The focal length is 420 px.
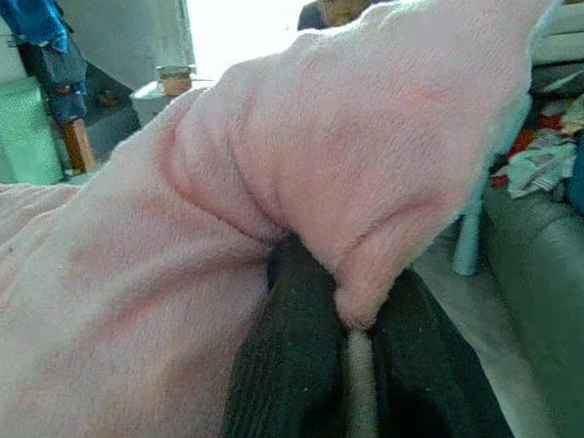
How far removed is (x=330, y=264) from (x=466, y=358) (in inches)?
1.06

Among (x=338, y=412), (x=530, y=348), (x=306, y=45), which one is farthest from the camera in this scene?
(x=530, y=348)

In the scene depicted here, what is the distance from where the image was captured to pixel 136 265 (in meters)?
0.09

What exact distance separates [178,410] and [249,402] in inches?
0.92

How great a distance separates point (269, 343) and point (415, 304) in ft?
0.08

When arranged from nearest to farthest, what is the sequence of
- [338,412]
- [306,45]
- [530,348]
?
[338,412]
[306,45]
[530,348]

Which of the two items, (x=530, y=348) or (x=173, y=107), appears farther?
(x=530, y=348)

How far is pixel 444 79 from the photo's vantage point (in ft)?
0.23

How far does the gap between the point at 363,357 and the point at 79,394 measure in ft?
0.17

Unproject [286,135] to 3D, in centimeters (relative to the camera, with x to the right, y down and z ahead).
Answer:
(-0.1, -1.6, 8.3)

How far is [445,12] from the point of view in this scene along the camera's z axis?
0.08 metres

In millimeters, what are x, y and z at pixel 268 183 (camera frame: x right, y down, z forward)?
(-5, -7, 89)

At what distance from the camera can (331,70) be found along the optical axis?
80 mm

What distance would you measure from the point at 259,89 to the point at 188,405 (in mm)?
66

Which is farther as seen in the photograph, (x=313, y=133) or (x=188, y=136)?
(x=188, y=136)

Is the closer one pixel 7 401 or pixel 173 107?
pixel 7 401

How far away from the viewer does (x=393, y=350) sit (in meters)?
0.06

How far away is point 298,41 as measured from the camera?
0.10m

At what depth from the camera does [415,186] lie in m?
0.07

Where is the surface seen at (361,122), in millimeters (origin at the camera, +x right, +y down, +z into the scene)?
(12, -17, 72)

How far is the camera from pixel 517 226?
3.242ft

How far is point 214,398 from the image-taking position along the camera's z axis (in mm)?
78

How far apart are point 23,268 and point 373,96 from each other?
0.290ft
